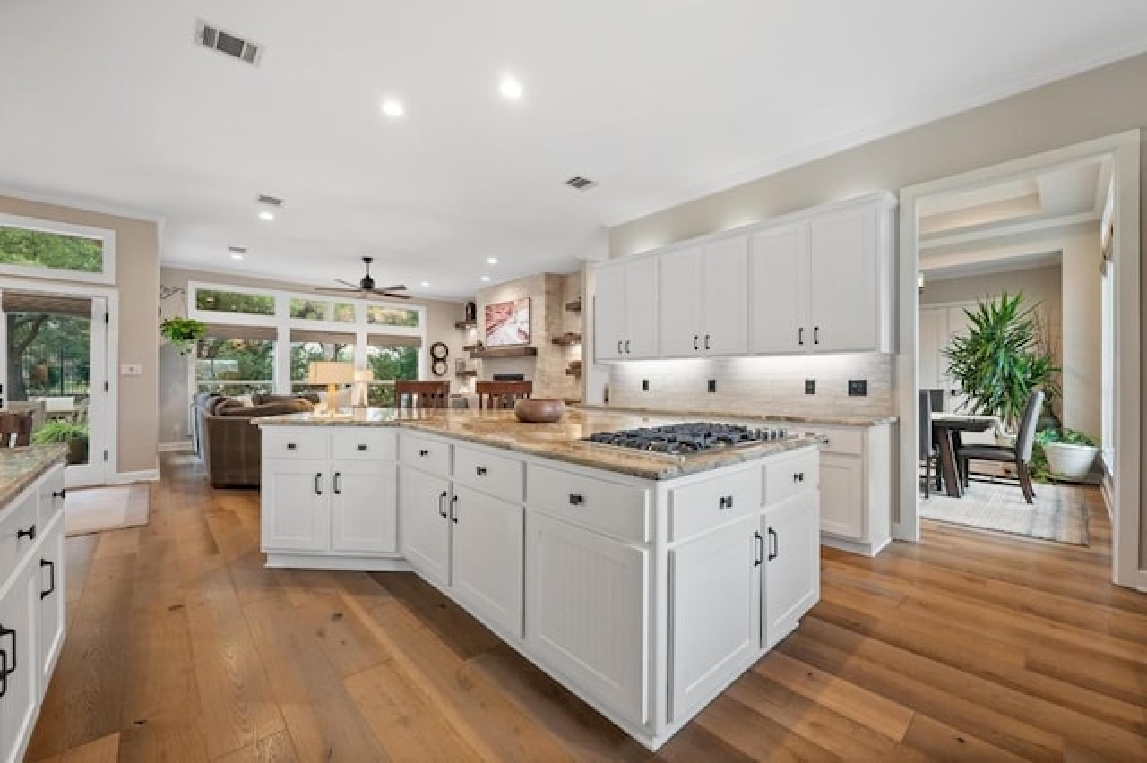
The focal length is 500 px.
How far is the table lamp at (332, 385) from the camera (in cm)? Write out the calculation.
Opposite edges: (333, 361), (333, 414)
True size ≈ 32.5 cm
Size in the image = 414 - 361 = 53 px
Depth = focal length · true size / size in the image = 500 · 32.5 / 53 = 306.6 cm
